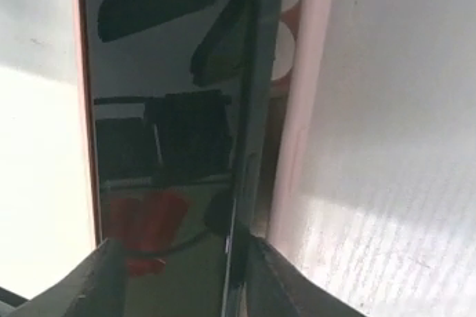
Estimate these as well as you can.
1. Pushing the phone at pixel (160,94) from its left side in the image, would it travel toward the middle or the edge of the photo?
the middle
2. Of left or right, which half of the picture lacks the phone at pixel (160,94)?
right
